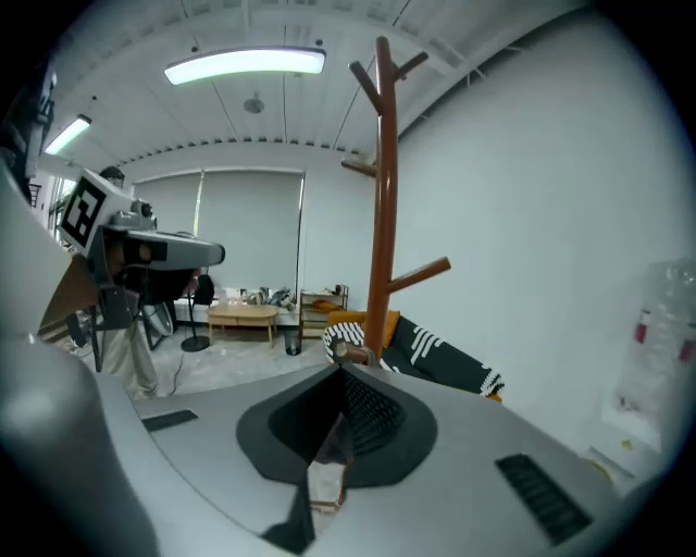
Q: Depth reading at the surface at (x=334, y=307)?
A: approx. 2.49 m
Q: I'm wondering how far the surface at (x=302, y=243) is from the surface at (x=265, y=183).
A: approx. 1.20 m
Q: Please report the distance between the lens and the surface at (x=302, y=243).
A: approx. 2.53 m
